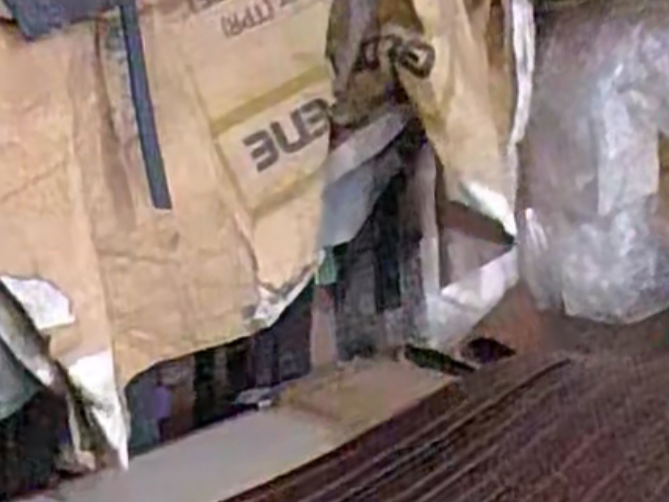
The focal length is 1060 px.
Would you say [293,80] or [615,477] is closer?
[615,477]

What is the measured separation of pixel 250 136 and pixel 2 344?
0.267m

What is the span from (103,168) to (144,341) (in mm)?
144

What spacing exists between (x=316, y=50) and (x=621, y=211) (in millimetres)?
698

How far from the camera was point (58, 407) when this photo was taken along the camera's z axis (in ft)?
2.368

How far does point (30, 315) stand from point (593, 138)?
0.796 metres

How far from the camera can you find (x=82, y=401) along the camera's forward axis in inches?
28.17

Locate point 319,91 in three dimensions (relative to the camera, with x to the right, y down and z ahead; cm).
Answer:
(-1.2, -13.2, 87.2)

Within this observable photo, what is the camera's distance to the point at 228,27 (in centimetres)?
82.4

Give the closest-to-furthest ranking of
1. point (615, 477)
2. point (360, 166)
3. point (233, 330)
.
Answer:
point (615, 477) < point (233, 330) < point (360, 166)

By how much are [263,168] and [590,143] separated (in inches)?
22.45

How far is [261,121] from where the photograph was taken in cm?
85.4

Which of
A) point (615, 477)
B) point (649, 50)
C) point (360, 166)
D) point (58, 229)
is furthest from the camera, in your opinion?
point (649, 50)

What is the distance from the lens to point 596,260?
4.548ft

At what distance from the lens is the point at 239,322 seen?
33.22 inches

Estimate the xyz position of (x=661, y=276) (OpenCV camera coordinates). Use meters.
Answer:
(0.476, 0.036, 1.548)

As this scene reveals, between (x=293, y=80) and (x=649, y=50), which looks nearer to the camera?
(x=293, y=80)

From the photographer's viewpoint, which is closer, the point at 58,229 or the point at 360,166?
the point at 58,229

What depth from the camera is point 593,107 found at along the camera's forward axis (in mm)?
1266

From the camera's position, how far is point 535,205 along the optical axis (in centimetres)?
136.4

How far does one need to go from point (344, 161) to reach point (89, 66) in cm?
29.3

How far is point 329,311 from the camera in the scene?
1.153m

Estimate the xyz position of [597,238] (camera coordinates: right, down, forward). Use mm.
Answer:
(336, -16, 1357)
